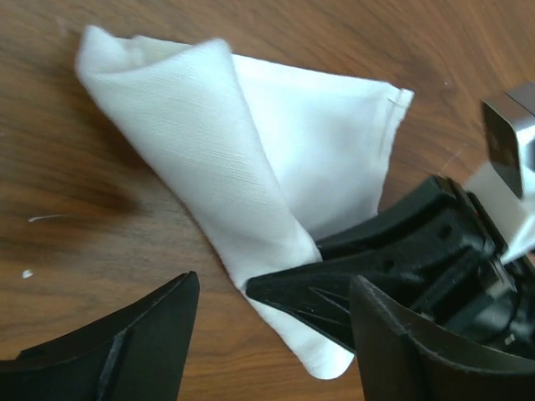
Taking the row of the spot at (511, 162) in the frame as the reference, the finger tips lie below it.
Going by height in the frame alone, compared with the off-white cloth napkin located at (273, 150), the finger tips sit lower.
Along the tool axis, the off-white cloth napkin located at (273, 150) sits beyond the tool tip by 8.5 cm.
